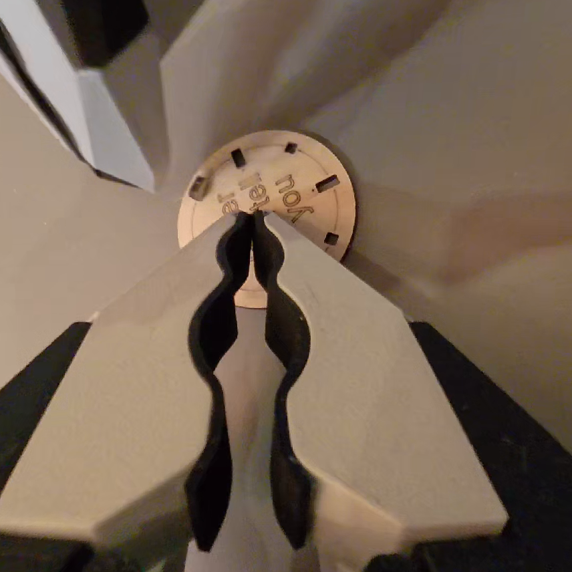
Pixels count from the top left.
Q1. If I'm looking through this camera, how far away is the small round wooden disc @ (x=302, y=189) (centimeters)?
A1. 15.4 centimeters.

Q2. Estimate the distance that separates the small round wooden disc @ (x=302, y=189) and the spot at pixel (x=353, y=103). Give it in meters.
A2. 0.029 meters.

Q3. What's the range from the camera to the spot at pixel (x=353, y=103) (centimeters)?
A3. 15.7 centimeters.

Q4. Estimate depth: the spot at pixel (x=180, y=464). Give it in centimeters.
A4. 7.1 centimeters.

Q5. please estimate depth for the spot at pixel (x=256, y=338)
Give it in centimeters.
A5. 15.0 centimeters.

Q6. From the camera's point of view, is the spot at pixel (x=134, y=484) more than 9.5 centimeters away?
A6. No.

